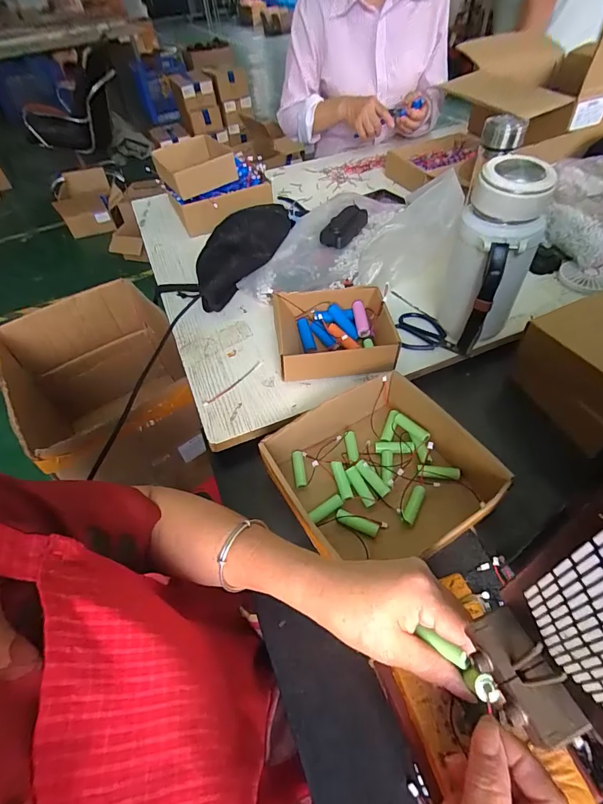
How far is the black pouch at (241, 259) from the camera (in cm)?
66.0
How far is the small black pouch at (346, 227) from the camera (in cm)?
68.5
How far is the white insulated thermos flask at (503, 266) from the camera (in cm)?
49.3
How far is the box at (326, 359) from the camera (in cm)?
56.9
